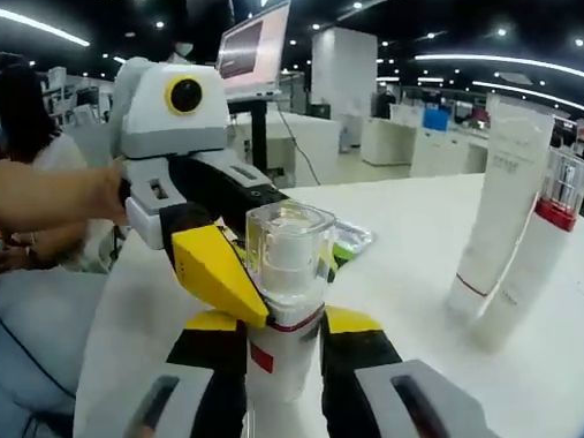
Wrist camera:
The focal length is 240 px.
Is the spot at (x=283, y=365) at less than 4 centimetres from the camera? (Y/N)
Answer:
N
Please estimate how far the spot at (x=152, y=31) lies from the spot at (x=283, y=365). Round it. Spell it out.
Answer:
Five hundred thirty-two centimetres
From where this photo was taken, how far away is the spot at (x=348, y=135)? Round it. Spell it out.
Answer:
Four hundred eight centimetres
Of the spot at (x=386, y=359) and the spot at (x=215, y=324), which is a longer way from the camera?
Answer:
The spot at (x=215, y=324)
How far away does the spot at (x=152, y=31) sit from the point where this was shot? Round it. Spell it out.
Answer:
Three hundred two centimetres
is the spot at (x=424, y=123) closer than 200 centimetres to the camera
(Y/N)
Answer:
N
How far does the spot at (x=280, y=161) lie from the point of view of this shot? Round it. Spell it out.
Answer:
Two hundred eleven centimetres
